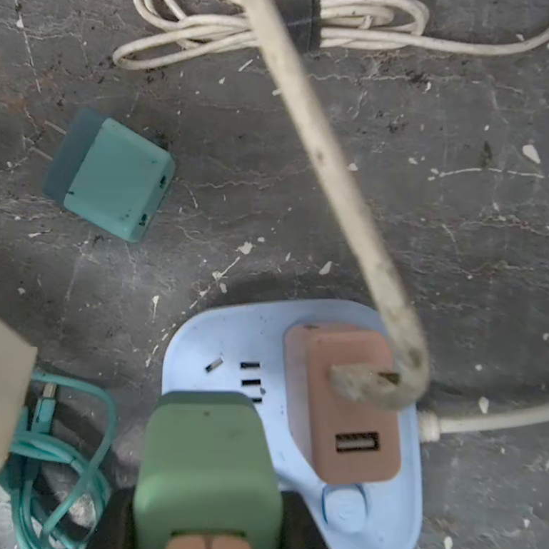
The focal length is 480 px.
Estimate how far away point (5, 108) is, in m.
0.240
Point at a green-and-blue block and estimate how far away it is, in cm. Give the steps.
Location: (110, 174)
Edge pixels: (87, 219), (132, 131)
Apparent size = √((132 - 87)² + (219 - 131)²) = 99 px
True size ≈ 4.0 cm
Depth = focal length · true size / apparent size = 480 · 4.0 / 99 = 19.4 cm
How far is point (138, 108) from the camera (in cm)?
23.4
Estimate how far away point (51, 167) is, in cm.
20.8
